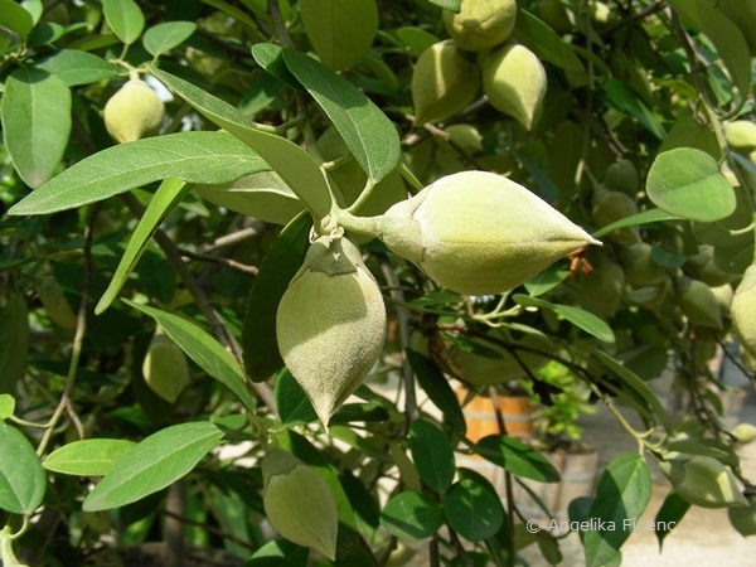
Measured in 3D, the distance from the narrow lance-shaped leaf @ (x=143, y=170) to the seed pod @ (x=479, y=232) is 5.7 cm.
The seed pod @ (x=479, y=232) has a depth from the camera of 20.9 cm.
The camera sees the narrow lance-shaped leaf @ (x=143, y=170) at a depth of 21.4 cm.
